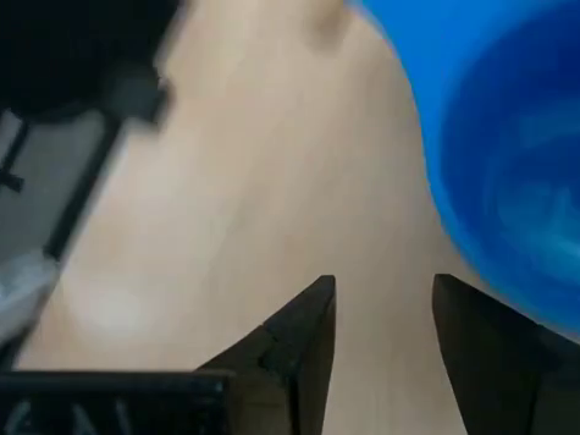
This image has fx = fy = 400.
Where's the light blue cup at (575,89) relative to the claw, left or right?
Right
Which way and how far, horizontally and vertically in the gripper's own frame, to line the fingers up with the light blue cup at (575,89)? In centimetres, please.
6.1cm right, then 5.1cm up
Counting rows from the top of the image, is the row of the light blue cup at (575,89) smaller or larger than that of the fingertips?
Smaller
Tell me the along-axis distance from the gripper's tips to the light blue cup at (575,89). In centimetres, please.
Approximately 3.5cm
